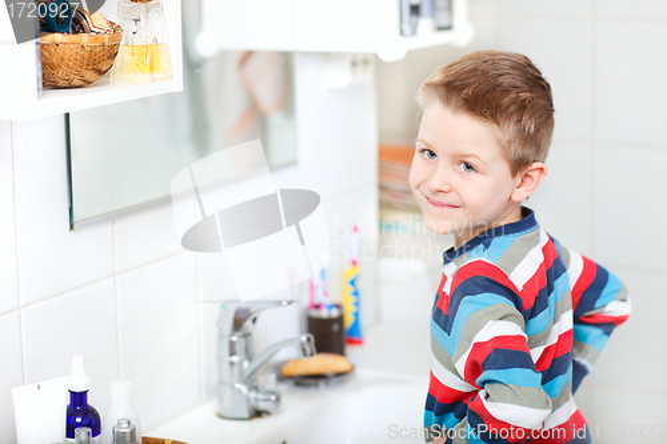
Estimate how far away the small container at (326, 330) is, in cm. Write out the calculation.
Opposite edges: (334, 304), (334, 353)
Physical size ~ 7.5 cm
Size in pixels = 353 - 304 = 49 px
Focal length ~ 1560 px
Depth = focal length * physical size / size in pixels = 1560 * 7.5 / 49 = 238.8 cm
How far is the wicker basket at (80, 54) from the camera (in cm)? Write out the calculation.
Opposite edges: (39, 46), (120, 46)
Physical size ~ 8.9 cm
Size in pixels = 120 - 39 = 81 px
Depth = focal length * physical size / size in pixels = 1560 * 8.9 / 81 = 171.4 cm
